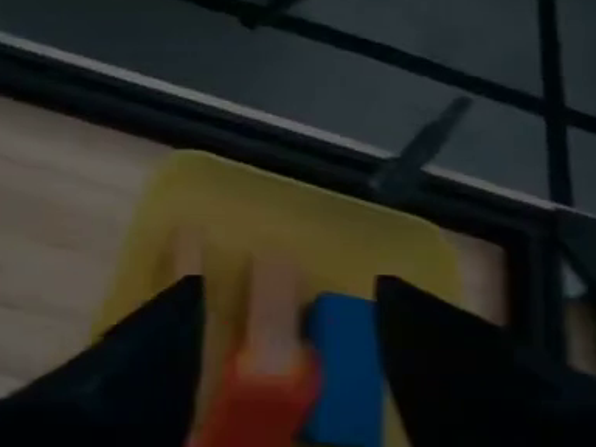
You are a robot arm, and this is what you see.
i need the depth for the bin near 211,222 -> Somewhere near 19.7 cm.
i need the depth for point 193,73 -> Somewhere near 130.6 cm.
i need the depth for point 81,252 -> Somewhere near 22.8 cm.
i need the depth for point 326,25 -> Somewhere near 151.6 cm.
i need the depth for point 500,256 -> Somewhere near 28.4 cm.
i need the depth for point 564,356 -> Somewhere near 25.5 cm.
